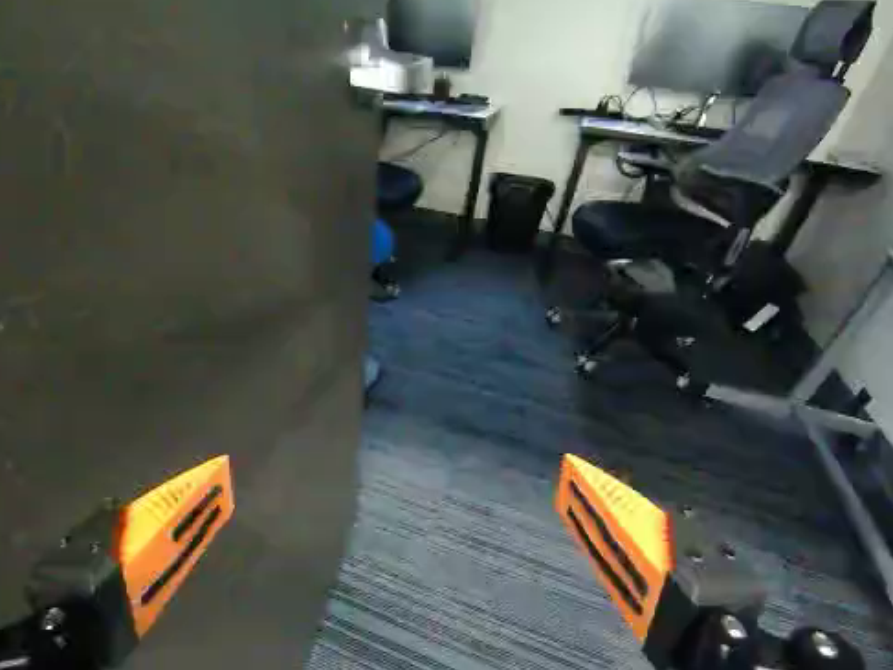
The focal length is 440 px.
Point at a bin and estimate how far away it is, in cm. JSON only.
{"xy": [519, 210], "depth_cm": 260.2}
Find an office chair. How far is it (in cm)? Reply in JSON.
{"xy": [727, 178], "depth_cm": 124.4}
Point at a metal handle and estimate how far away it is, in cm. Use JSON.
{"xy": [380, 67], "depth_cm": 44.3}
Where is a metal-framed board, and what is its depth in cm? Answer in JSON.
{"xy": [862, 514], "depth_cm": 115.8}
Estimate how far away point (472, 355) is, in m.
1.810
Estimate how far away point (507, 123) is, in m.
2.581
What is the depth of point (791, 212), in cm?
223.5
